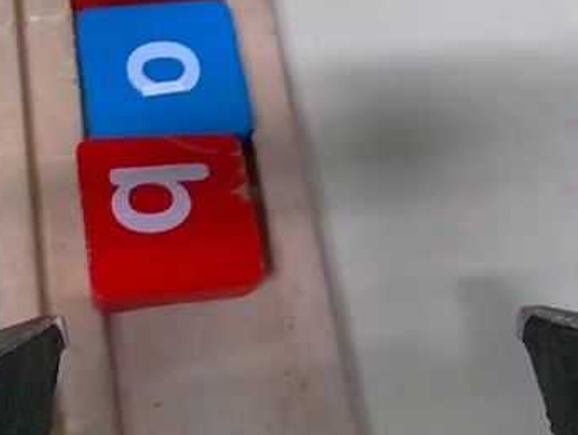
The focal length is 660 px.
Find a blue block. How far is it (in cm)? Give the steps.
Location: (161, 64)
Edge pixels: (81, 78), (241, 67)
Size in the image = √((241 − 81)² + (78 − 67)²) = 160 px
Real size ≈ 3.3 cm
Depth = focal length × real size / size in the image = 660 × 3.3 / 160 = 13.6 cm
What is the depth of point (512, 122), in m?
0.158
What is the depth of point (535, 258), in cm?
14.9
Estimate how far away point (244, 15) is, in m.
0.157
